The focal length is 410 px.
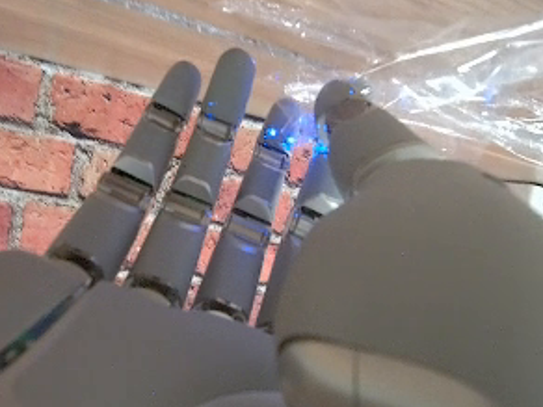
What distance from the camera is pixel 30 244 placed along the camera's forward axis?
0.45 meters

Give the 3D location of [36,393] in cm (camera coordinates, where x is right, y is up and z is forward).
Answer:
(-3.2, -2.4, 5.4)

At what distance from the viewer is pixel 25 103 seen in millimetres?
441

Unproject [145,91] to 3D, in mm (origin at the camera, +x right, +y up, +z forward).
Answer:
(-153, 124, 494)

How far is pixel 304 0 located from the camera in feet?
0.64

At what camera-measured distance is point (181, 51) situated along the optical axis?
0.31m

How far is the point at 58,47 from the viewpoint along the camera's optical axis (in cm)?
37.5

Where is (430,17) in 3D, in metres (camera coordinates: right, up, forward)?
(0.070, 0.077, 0.190)

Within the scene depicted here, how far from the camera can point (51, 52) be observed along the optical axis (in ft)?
1.32

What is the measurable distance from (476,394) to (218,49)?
0.27 metres

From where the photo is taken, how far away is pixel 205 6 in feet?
0.73

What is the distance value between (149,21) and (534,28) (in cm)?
20.9

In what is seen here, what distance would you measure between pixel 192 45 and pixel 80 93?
23.4cm

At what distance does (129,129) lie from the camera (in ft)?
1.60

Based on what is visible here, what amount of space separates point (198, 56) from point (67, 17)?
93 mm

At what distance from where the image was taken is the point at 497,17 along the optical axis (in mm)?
178
